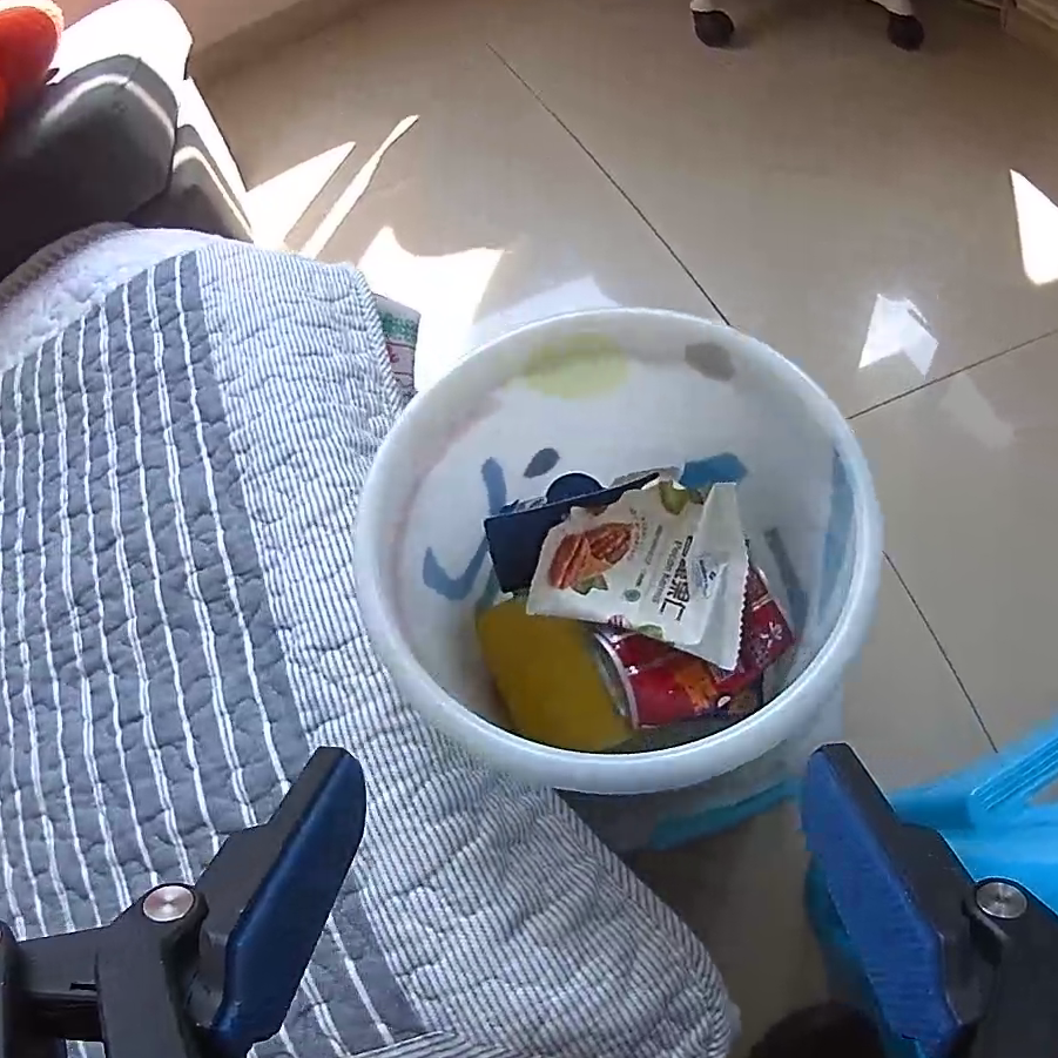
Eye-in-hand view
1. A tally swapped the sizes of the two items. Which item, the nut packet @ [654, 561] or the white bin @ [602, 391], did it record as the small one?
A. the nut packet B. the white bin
B
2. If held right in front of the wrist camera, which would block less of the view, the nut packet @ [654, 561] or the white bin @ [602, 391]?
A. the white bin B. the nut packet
B
